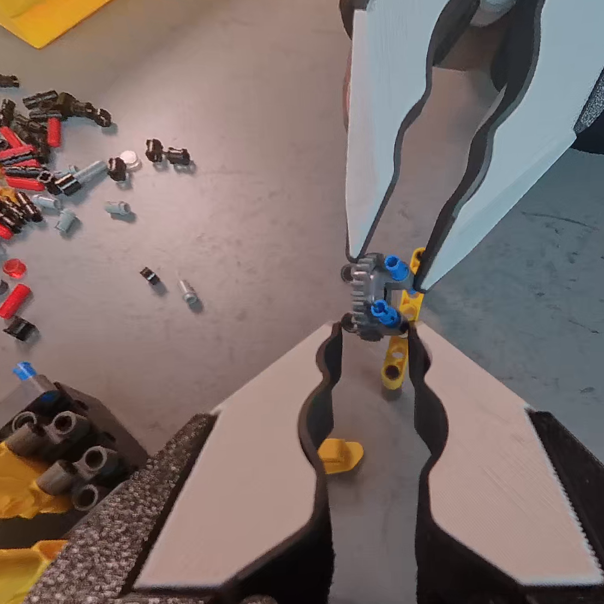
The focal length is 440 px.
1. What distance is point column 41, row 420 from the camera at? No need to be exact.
0.15 metres
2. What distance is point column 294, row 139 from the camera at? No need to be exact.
0.24 metres
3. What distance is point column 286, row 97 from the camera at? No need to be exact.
0.25 metres
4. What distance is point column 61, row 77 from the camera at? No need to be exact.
0.28 metres
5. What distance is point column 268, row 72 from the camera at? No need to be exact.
0.26 metres
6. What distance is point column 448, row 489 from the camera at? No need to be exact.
0.07 metres
